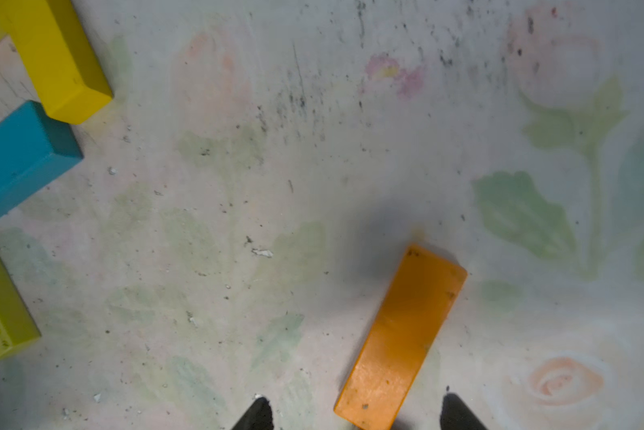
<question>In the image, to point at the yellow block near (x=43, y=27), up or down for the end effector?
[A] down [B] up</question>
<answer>[B] up</answer>
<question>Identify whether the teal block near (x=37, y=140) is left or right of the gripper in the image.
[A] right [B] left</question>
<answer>[B] left</answer>
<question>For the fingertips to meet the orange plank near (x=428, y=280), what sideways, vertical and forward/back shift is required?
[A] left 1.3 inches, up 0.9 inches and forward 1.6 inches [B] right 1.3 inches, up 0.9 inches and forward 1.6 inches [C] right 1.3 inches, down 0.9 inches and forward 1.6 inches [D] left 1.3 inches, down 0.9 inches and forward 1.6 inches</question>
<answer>[B] right 1.3 inches, up 0.9 inches and forward 1.6 inches</answer>
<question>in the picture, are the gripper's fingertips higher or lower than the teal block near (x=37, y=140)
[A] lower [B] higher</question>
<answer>[A] lower</answer>
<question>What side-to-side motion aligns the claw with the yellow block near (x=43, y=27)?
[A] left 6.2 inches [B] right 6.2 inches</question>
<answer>[A] left 6.2 inches</answer>
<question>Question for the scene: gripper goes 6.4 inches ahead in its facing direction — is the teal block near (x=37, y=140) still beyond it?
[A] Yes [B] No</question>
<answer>[B] No</answer>
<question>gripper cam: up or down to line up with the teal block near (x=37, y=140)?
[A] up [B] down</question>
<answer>[A] up</answer>
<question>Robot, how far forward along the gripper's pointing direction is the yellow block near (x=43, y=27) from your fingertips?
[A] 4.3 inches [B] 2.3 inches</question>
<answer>[A] 4.3 inches</answer>
